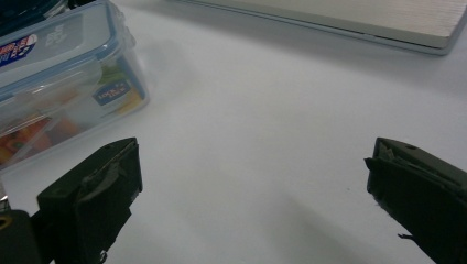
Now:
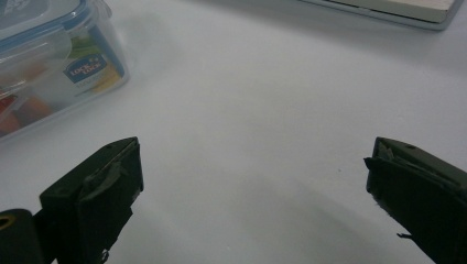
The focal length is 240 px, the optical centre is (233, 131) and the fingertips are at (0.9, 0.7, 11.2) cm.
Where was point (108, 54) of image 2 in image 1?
[132, 80]
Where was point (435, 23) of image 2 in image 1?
[438, 49]
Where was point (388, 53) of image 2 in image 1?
[393, 76]
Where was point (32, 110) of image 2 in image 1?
[63, 130]
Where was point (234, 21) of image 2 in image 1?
[247, 47]
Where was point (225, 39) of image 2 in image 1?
[239, 63]
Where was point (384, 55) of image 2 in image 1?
[390, 78]
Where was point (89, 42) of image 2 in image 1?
[116, 69]
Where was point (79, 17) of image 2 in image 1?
[110, 48]
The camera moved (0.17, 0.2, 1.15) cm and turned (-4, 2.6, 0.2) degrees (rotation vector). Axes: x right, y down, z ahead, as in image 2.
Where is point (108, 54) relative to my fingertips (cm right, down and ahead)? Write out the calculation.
In image 1: (132, 80)
Lens distortion: small
Without the rotation = (132, 80) rotated by (4, -2.6, -0.2) degrees = (117, 61)
Parallax in x = 117 - 108 = 9 px, too small to triangulate
Estimated depth ≈ 19.0 cm
Right of the camera = (x - centre x) * depth / focal length = (108 - 233) * 19.0 / 240 = -9.9 cm
Down from the camera = (y - centre y) * depth / focal length = (54 - 131) * 19.0 / 240 = -6.1 cm
From the fingertips = (right, down, depth) - fingertips = (-9.9, -6.1, 19.0) - (0.9, 0.7, 11.2) = (-10.8, -6.8, 7.8) cm
Between the fingers? no
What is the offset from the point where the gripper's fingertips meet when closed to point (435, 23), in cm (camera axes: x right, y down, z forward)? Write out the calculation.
In image 1: (438, 49)
Lens distortion: small
Without the rotation = (438, 49) rotated by (4, -2.6, -0.2) degrees = (425, 33)
Parallax in x = 425 - 435 = -10 px
Pixels from centre = 425 - 233 = 192 px
Depth = (focal length * move right - pixels from centre * move ahead) / parallax = (240 * 0.17 - 192 * 1.15) / (-10) = (40.8 - 220.8) / (-10) = -180 / (-10) = 18.0 cm
Right of the camera ≈ 15.3 cm
Down from the camera ≈ -8.2 cm
From the fingertips = (right, down, depth) - fingertips = (15.3, -8.2, 18.0) - (0.9, 0.7, 11.2) = (14.4, -8.9, 6.8) cm
Between the fingers? no
